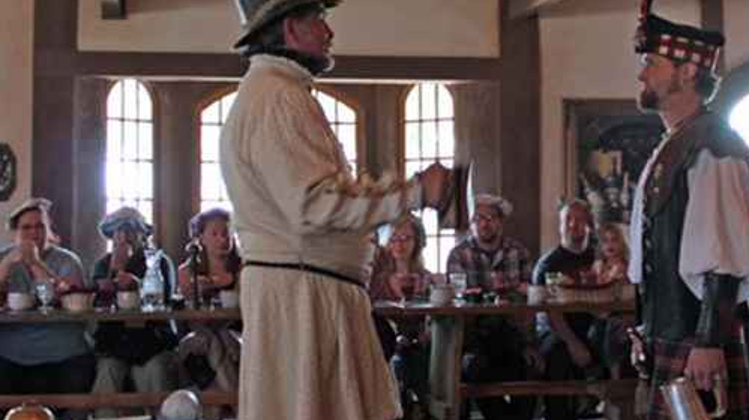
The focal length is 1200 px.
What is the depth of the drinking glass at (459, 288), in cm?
586.3
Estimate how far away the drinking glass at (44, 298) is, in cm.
530.1
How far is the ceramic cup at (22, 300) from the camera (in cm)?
525.8
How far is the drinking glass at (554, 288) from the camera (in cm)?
550.4
